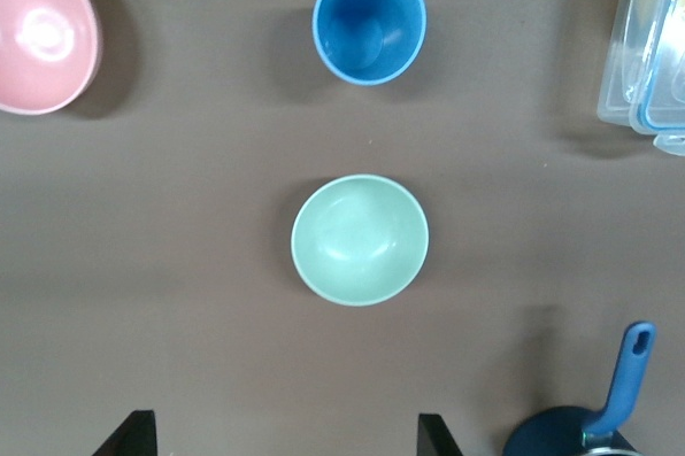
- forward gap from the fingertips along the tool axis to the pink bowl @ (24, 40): 27 centimeters
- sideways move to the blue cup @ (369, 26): 6 centimeters right
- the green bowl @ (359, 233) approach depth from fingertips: 33 centimeters
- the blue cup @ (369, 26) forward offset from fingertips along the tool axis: 28 centimeters
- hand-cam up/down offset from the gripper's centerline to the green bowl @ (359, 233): 5 centimeters up
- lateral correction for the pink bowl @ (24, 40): left
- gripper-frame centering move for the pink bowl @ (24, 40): 26 centimeters left; 23 centimeters up
